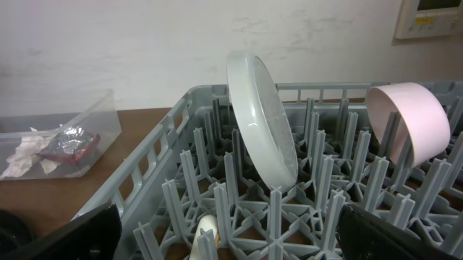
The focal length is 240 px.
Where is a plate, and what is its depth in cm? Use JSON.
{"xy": [260, 119], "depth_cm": 21.5}
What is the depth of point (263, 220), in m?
0.28
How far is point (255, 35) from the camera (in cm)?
54.3
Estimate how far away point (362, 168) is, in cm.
30.5
